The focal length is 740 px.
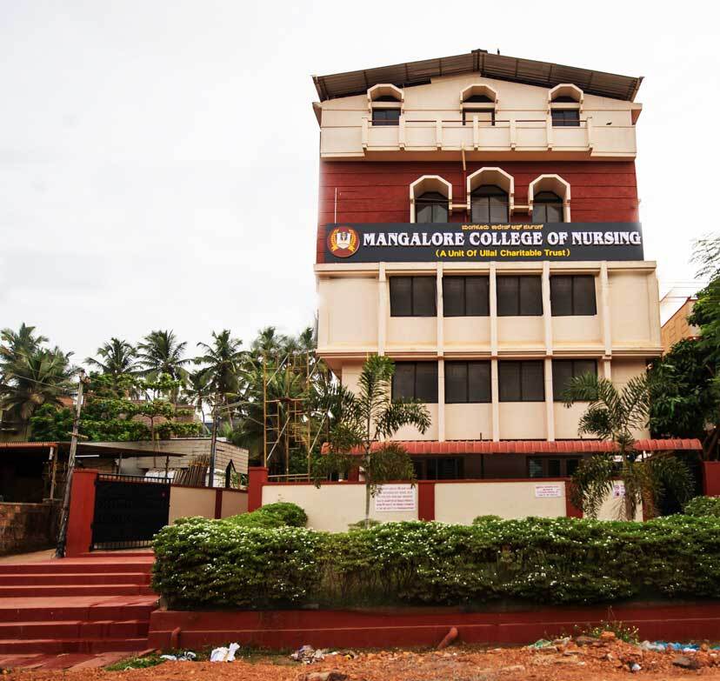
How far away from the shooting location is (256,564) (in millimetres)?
10086

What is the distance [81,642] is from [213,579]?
7.45 feet

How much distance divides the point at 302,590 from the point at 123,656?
8.34 feet

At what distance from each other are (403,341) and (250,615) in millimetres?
12603

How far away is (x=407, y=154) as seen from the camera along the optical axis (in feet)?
78.4

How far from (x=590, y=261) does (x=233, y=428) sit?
89.6ft

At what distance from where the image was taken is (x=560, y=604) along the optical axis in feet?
32.9

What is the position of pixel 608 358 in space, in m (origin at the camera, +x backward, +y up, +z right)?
(-21.16, -0.52, 7.11)

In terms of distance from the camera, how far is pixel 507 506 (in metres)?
16.6

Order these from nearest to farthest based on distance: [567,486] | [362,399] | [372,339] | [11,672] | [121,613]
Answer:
[11,672] < [121,613] < [362,399] < [567,486] < [372,339]

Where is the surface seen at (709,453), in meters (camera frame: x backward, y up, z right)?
(-21.73, -3.33, 10.28)

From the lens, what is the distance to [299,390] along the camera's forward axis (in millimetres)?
38250

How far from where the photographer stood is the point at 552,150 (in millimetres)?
23578

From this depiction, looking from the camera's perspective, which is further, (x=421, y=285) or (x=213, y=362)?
(x=213, y=362)

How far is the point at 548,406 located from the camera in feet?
69.2

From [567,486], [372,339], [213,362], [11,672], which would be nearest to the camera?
[11,672]

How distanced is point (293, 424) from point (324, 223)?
293 inches

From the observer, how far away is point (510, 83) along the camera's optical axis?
82.9ft

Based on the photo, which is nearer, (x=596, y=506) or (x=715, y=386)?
(x=596, y=506)

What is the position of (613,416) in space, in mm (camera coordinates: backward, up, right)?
(-13570, -1391, 4659)

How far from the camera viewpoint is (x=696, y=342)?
22.0m

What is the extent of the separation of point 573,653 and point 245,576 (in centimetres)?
430

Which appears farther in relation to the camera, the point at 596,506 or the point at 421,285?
the point at 421,285
